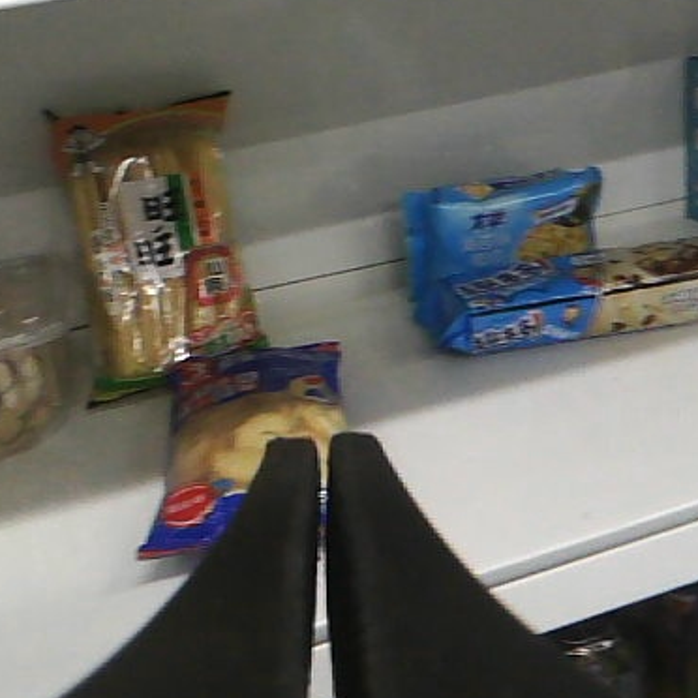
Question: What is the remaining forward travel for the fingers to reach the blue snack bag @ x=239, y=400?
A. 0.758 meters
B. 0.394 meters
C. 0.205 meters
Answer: B

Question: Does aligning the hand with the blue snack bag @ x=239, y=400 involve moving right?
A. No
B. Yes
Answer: A

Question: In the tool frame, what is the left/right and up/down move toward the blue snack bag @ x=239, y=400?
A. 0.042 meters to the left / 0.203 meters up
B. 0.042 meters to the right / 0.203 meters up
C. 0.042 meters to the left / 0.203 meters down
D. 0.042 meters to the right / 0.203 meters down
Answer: C

